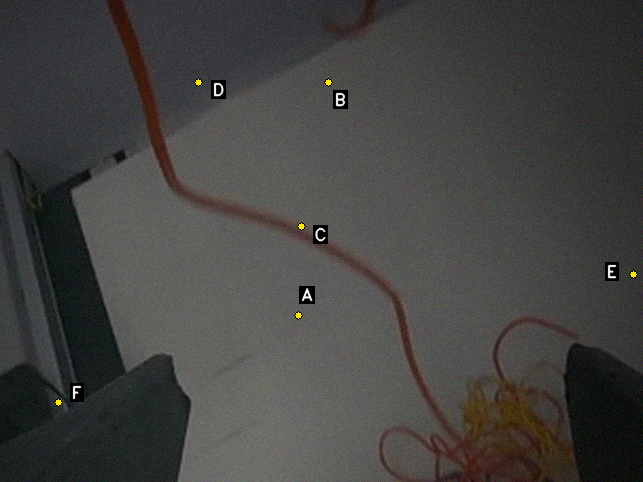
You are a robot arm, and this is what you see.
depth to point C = 0.512 metres
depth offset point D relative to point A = 0.210 metres
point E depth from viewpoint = 0.417 metres
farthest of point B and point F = point B
